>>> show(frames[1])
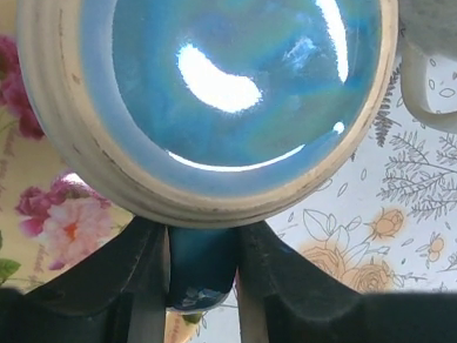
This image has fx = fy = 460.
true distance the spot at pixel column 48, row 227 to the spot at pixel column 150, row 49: 5.7 inches
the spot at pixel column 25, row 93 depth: 7.2 inches
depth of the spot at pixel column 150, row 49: 3.3 inches
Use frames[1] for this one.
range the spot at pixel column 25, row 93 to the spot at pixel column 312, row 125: 5.2 inches
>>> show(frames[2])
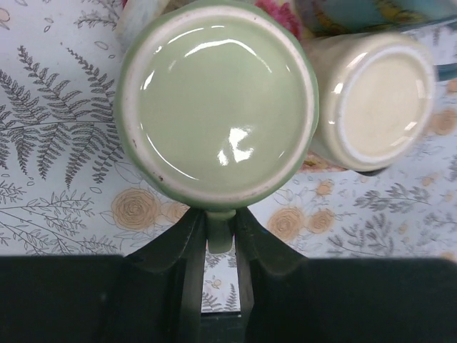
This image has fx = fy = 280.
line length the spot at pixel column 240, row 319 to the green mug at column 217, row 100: 2.8 inches
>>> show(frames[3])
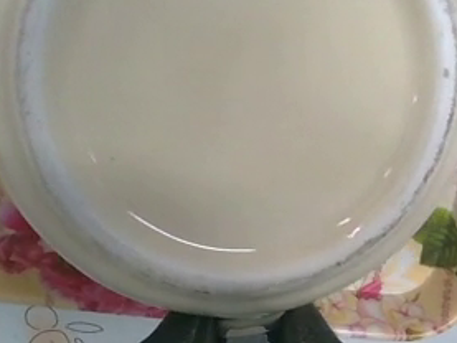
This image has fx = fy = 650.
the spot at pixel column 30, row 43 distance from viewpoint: 3.8 inches
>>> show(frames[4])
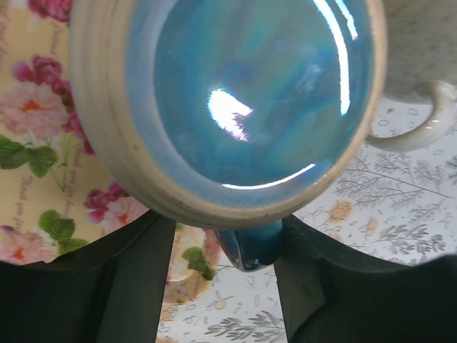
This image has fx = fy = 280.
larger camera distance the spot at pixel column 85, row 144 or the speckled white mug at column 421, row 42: The spot at pixel column 85, row 144
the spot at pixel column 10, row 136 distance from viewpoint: 5.9 inches
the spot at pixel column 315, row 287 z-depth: 2.9 inches
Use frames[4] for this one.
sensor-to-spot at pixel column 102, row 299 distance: 2.5 inches
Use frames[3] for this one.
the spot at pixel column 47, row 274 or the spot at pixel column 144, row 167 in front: The spot at pixel column 144, row 167
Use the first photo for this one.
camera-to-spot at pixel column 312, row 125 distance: 3.9 inches
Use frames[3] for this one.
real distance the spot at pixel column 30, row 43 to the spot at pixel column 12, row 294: 4.0 inches
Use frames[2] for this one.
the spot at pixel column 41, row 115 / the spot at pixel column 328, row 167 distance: 9.5 inches
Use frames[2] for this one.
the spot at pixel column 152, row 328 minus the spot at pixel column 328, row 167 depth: -8.6 inches
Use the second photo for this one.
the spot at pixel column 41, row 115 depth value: 7.8 inches
